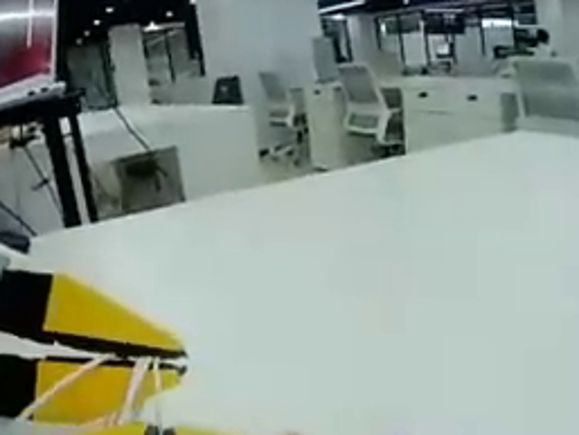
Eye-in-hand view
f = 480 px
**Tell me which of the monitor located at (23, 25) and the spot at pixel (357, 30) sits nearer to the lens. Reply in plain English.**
The monitor located at (23, 25) is in front.

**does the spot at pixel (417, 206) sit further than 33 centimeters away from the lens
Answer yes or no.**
yes

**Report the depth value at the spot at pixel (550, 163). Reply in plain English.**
It's about 67.0 centimeters away.

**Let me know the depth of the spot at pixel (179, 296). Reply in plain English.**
35.7 centimeters from the camera.

